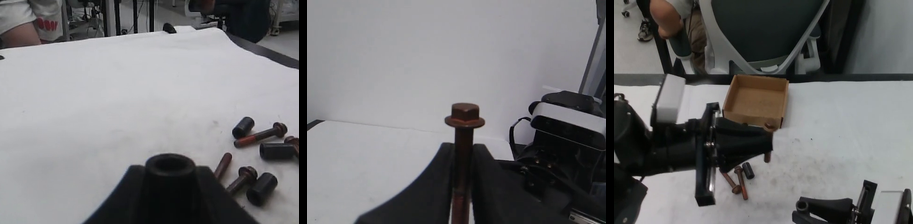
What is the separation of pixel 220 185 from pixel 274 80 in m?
0.508

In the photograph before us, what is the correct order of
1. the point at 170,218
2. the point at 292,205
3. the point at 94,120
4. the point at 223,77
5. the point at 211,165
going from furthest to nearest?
the point at 223,77, the point at 94,120, the point at 211,165, the point at 292,205, the point at 170,218

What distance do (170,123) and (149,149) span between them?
0.066m

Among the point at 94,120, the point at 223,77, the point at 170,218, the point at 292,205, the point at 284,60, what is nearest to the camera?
the point at 170,218

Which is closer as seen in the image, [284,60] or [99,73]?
[99,73]

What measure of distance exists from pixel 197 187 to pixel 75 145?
0.998 feet

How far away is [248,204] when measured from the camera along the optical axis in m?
0.302

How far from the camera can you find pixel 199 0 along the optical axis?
14.0 cm

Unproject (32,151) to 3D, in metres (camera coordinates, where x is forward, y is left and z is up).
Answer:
(0.376, 0.135, -0.046)

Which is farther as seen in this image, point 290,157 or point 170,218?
point 290,157

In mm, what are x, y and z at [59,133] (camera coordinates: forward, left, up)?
(408, 113, -27)

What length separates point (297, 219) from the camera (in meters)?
0.287

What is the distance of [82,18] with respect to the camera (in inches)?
141.17

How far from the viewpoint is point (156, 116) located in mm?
444

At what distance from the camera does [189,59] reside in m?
0.647

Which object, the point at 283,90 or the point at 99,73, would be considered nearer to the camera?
the point at 283,90

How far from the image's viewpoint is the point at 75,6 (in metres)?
3.101

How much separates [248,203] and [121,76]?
33.9cm

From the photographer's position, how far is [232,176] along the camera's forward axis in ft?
1.107

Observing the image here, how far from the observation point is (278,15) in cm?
339.9

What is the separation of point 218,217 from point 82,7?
3273mm

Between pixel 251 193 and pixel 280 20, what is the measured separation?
3.616m

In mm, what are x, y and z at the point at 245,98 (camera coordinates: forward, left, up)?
(497, -154, 22)
